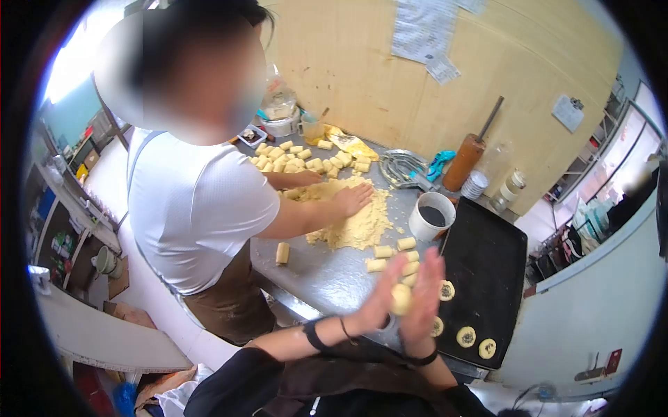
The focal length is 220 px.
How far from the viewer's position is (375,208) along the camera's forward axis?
777mm

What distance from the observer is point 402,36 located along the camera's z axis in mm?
569

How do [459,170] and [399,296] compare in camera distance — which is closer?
[399,296]

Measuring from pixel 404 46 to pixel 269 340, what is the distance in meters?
0.953

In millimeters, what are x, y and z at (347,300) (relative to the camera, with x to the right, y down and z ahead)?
(-4, 289, 635)

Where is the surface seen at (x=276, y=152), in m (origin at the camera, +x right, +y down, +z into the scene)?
(-0.336, -0.261, 0.929)

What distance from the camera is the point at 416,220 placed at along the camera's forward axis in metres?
0.738

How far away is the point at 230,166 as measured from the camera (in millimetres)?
227

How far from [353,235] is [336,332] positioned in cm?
41.3

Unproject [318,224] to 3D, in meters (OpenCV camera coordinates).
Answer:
(-0.071, 0.038, 0.506)

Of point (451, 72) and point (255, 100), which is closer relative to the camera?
point (255, 100)

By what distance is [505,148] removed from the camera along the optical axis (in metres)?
0.629

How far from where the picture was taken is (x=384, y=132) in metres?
0.978

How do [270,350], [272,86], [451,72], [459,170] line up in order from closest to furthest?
[270,350] < [451,72] < [459,170] < [272,86]

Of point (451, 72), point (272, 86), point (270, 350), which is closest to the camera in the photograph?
point (270, 350)

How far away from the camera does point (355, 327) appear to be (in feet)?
1.078

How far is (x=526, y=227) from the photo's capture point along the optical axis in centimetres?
172.7

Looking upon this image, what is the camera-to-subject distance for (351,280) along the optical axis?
2.211 feet

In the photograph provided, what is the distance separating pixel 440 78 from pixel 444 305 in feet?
2.600

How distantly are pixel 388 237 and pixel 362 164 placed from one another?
13.50 inches

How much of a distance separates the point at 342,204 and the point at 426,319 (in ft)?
1.584

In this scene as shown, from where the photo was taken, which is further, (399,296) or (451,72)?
(451,72)

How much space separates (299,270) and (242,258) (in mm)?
247
